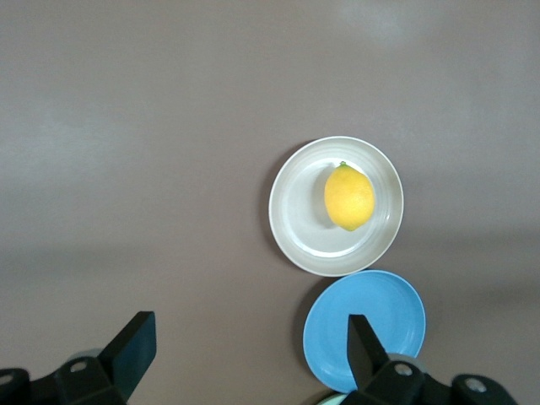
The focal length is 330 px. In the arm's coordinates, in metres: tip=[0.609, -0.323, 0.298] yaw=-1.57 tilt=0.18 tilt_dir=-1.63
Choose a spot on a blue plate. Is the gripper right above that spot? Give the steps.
Blue plate: at (377, 294)
Spot straight below the gripper: (227, 230)
Offset right in the picture ≈ 0.229 m
Offset up in the picture ≈ -0.113 m
Picture right, in the arm's axes = (cos(yaw), sin(yaw)) = (cos(-1.57), sin(-1.57)) = (0.001, -1.000)
Picture up, in the arm's axes = (-sin(yaw), cos(yaw)) = (1.000, 0.001)
Move = offset right × picture right + offset up × picture up = 0.229 × (0.001, -1.000) + (-0.113) × (1.000, 0.001) = (-0.113, -0.229) m
Goal = tip + move = (0.609, -0.323) + (-0.113, -0.229) = (0.496, -0.552) m
Distance to move = √((-0.113)² + (-0.229)²) = 0.255 m
Lined up (within 0.02 m)? 0.255 ≥ 0.02, so no
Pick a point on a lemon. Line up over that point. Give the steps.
Lemon: at (349, 196)
Spot straight below the gripper: (227, 230)
Offset right in the picture ≈ 0.154 m
Offset up in the picture ≈ 0.048 m
Picture right, in the arm's axes = (cos(yaw), sin(yaw)) = (cos(-1.57), sin(-1.57)) = (0.001, -1.000)
Picture up, in the arm's axes = (-sin(yaw), cos(yaw)) = (1.000, 0.001)
Move = offset right × picture right + offset up × picture up = 0.154 × (0.001, -1.000) + 0.048 × (1.000, 0.001) = (0.048, -0.154) m
Goal = tip + move = (0.609, -0.323) + (0.048, -0.154) = (0.657, -0.477) m
Distance to move = √(0.048² + (-0.154)²) = 0.161 m
Lined up already (within 0.02 m)? 0.161 ≥ 0.02, so no
